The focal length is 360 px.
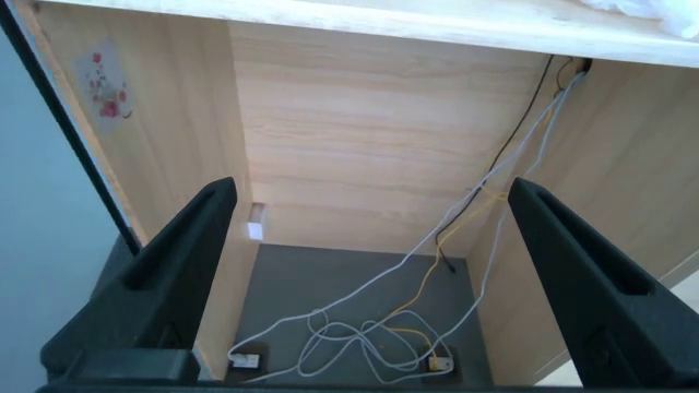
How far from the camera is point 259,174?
1069mm

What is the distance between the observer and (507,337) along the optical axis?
101.8 cm

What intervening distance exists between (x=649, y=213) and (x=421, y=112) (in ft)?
1.645

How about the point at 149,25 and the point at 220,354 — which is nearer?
the point at 149,25

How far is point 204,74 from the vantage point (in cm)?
68.1

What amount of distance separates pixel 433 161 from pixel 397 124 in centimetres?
15.8

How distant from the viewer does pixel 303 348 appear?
42.82 inches

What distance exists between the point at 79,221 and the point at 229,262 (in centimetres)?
76.8

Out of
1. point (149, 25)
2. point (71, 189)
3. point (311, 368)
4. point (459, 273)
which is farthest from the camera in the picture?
point (71, 189)

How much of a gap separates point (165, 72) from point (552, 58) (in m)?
0.776

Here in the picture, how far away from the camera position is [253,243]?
120.5cm

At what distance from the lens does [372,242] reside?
1289 mm

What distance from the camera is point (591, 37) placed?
10.59 inches

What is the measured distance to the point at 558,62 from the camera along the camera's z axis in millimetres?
816

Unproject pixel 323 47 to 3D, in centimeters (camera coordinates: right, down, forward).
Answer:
(-5.8, -34.8, 80.8)

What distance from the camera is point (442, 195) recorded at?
3.677 feet

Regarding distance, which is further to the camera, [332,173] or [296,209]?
[296,209]

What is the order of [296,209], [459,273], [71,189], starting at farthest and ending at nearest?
[71,189] → [459,273] → [296,209]

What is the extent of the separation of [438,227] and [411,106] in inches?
18.33

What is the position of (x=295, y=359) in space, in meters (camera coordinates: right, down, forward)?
(-0.157, 0.441, 1.066)

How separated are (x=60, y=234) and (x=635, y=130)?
1660 millimetres

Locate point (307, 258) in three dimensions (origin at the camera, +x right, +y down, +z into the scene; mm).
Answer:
(-147, 180, 1279)

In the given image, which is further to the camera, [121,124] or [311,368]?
[311,368]
